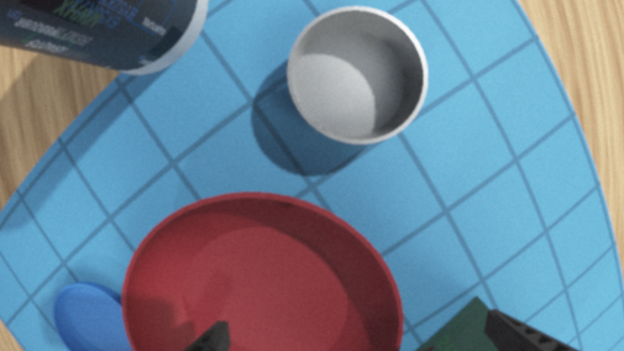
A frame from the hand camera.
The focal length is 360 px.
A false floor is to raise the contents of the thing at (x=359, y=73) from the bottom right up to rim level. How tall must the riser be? 2.5 cm.
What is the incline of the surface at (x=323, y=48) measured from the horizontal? 0°.
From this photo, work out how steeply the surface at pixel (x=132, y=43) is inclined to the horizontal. 90°.
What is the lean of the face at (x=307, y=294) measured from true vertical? 90°.
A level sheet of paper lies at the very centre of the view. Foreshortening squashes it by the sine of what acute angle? 82°.
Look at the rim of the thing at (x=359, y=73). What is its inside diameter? 4.8 cm.
